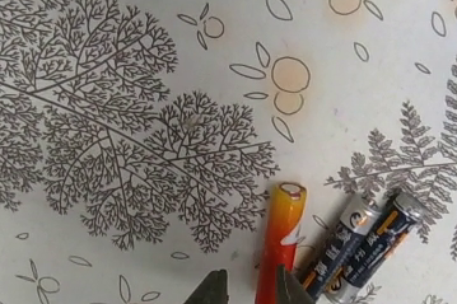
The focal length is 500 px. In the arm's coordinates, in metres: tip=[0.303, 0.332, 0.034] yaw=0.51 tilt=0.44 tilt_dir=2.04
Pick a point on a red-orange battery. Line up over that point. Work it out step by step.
Red-orange battery: at (287, 205)
Where the gripper would land: (250, 254)
Gap right in the picture ≈ 0.011 m
Gap up in the picture ≈ 0.020 m
Picture right, in the arm's axes = (cos(yaw), sin(yaw)) = (cos(0.51), sin(0.51)) = (0.873, 0.488)
Picture up, in the arm's axes = (-sin(yaw), cos(yaw)) = (-0.488, 0.873)
Move = gap right × picture right + gap up × picture up = 0.011 × (0.873, 0.488) + 0.020 × (-0.488, 0.873) = (0.000, 0.023) m
Goal = tip + move = (0.303, 0.332) + (0.000, 0.023) = (0.303, 0.355) m
Length of the move = √(0.000² + 0.023²) = 0.023 m
Lined up to begin with (within 0.02 m)? 0.023 ≥ 0.02, so no
